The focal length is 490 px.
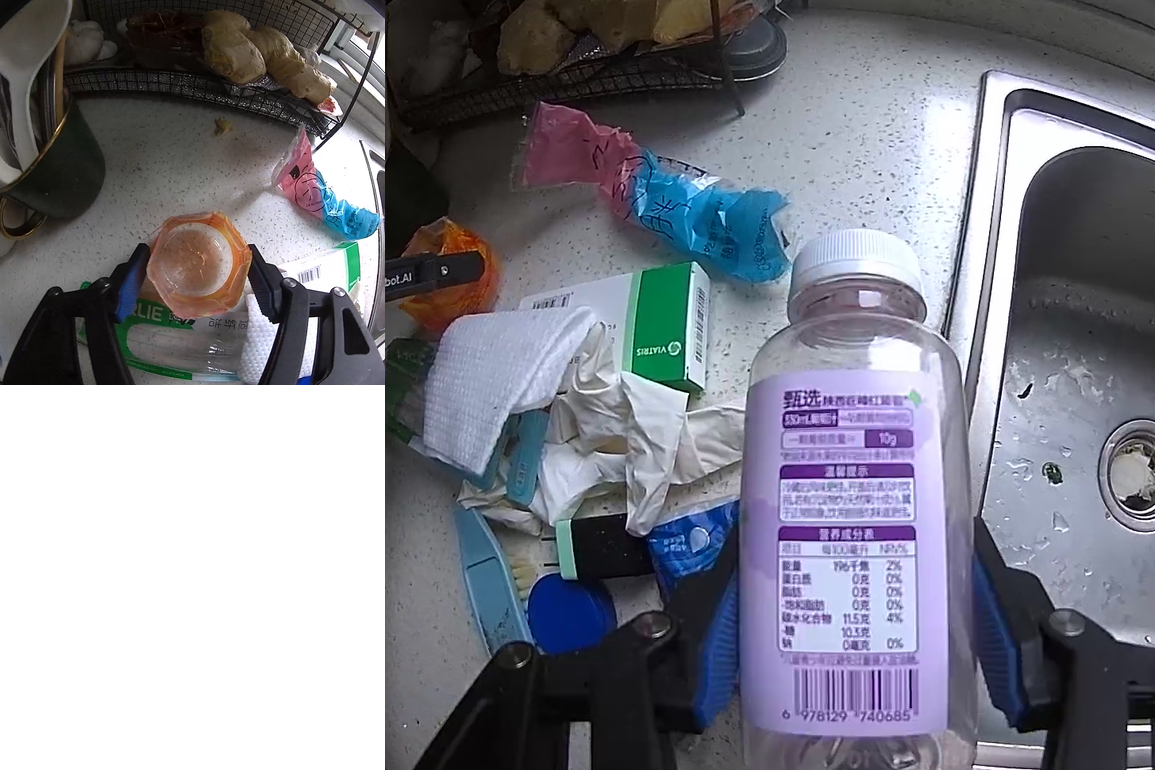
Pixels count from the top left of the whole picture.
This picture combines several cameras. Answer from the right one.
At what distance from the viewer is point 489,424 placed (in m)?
0.178

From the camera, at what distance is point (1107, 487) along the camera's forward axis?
34.3 cm

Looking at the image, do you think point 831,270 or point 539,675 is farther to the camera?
point 831,270

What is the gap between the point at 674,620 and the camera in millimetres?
80

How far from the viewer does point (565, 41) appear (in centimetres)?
24.4

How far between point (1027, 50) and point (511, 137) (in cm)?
41.9

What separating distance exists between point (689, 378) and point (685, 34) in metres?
0.211

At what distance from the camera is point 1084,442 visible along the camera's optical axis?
1.171 feet

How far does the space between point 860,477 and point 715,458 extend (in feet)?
0.423

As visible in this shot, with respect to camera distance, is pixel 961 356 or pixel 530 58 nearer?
pixel 961 356

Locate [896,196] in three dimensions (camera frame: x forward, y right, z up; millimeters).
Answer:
(236, 64, 101)

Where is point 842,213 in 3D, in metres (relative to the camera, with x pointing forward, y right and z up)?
(0.240, 0.035, 0.090)

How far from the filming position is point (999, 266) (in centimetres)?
21.5

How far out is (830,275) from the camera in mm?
111

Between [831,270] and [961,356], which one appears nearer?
[831,270]

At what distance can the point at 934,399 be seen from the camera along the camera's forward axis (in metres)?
0.089

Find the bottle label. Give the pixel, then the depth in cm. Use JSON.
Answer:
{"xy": [847, 541], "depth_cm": 8.1}

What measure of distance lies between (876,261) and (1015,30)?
0.320 meters
